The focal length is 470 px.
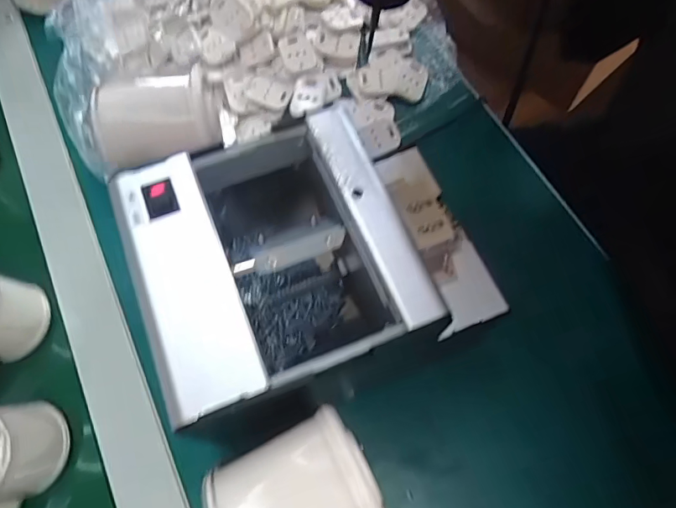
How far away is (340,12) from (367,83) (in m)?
0.078

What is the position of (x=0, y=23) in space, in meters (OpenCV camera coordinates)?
(-0.336, -0.228, 0.465)

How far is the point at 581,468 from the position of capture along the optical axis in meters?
0.387

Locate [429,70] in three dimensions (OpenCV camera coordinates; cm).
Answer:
(8.3, -16.8, 43.1)

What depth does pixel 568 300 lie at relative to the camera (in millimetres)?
445

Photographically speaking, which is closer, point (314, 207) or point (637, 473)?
point (314, 207)

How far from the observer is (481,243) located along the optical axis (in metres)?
0.453

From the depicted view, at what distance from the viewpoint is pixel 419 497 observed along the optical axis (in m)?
0.303

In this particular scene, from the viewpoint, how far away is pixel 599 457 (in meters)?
0.389

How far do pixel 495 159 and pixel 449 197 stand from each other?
0.052 metres

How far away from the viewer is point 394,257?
0.213 m

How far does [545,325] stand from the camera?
444 millimetres

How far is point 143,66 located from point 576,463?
508mm

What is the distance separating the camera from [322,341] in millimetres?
296

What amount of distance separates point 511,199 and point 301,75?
224mm

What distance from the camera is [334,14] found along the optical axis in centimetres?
43.4

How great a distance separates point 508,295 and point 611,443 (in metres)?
0.147

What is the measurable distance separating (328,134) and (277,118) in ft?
0.630

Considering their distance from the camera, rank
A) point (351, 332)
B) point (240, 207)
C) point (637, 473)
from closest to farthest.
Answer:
point (240, 207) < point (351, 332) < point (637, 473)

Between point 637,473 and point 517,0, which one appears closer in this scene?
point 517,0

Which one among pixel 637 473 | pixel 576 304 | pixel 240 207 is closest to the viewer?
pixel 240 207

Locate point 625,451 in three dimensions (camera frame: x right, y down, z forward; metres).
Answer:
(0.235, 0.161, 0.387)

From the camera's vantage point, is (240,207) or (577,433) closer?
(240,207)
